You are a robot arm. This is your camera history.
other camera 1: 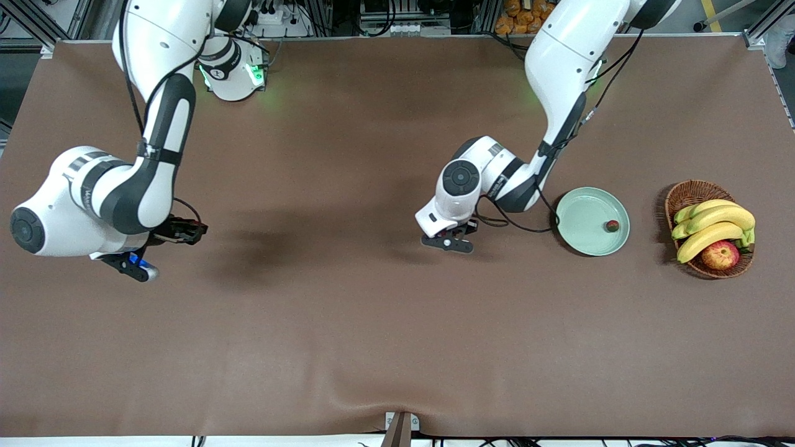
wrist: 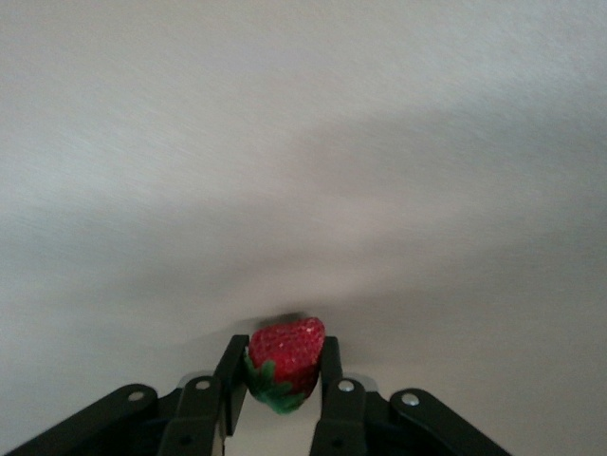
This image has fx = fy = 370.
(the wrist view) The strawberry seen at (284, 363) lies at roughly 13.0 centimetres from the camera.
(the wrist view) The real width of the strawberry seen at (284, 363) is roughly 2.9 centimetres.
